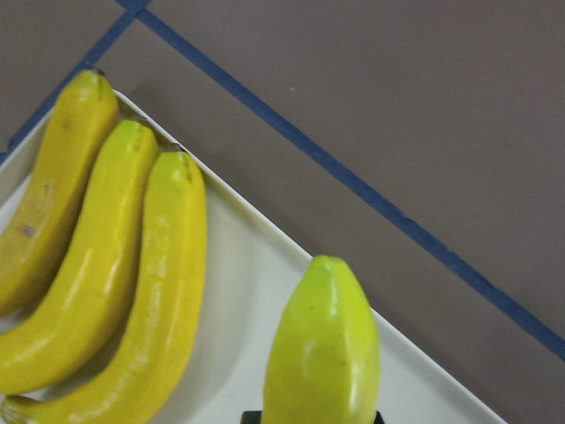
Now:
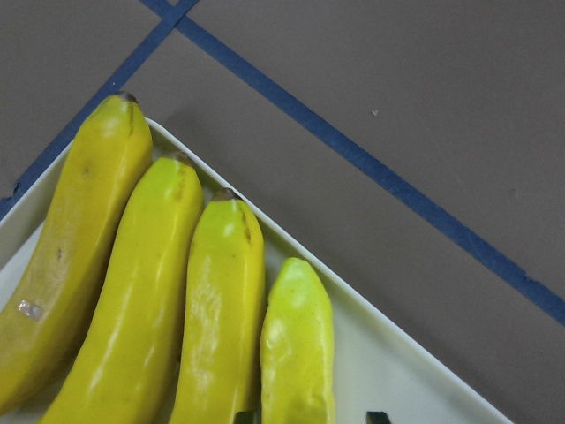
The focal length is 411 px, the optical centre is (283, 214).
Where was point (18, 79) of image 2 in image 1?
[6, 55]
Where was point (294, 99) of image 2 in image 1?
[231, 77]
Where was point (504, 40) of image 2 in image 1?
[392, 34]
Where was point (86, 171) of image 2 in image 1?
[65, 127]
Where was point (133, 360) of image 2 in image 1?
[104, 267]
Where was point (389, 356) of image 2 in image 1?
[297, 270]
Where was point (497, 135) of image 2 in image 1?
[383, 108]
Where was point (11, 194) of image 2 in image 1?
[5, 150]
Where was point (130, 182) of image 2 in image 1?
[100, 137]
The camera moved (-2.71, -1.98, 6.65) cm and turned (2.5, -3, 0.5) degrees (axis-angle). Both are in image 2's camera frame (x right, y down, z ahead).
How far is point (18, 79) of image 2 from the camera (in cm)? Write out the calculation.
Match in image 1: (6, 55)
Lens distortion: small
With the camera's turn undone = (6, 55) rotated by (-2.5, 3, -0.5) degrees = (39, 82)
Shift in x = 39 - 18 = 21 px
Pixels from centre = 39 - 283 = -244 px
Depth = (focal length × move right - pixels from centre × move ahead) / shift = (411 × (-2.71) - (-244) × 6.65) / 21 = (-1113.81 - (-1622.6)) / 21 = 508.79 / 21 = 24.2 cm
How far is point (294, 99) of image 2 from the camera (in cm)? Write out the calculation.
Match in image 1: (231, 77)
Lens distortion: small
With the camera's turn undone = (231, 77) rotated by (-2.5, 3, -0.5) degrees = (252, 98)
Shift in x = 252 - 294 = -42 px
Pixels from centre = 252 - 283 = -31 px
Depth = (focal length × move right - pixels from centre × move ahead) / shift = (411 × (-2.71) - (-31) × 6.65) / (-42) = (-1113.81 - (-206.15)) / (-42) = -907.66 / (-42) = 21.6 cm
